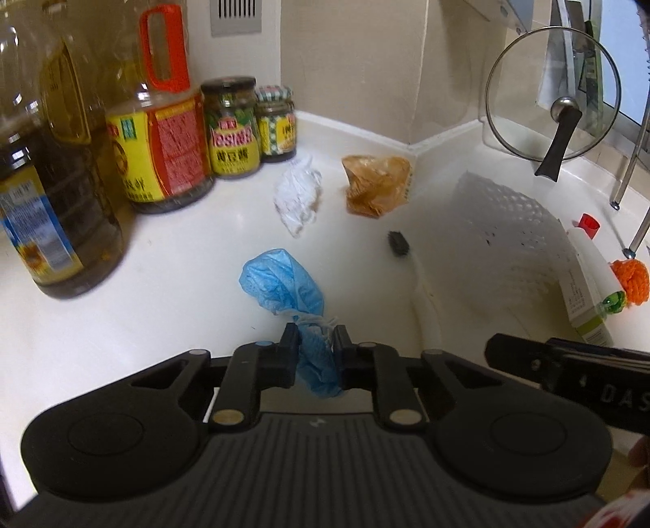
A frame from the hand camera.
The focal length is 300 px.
closer to camera: point 261,35 or the brown crumpled bag at pixel 375,182?

brown crumpled bag at pixel 375,182

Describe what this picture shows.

A black gripper reaches over a white counter holding crumpled plastic bags, with bottles and jars at the left and a glass lid leaning in the corner.

the depth at point 453,249? I need it in centimeters.

27.5

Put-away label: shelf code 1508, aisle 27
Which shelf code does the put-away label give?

The label gives shelf code 1508.

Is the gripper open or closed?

Slightly open

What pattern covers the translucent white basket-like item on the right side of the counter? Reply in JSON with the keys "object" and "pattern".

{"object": "translucent white basket-like item", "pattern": "many small holes"}

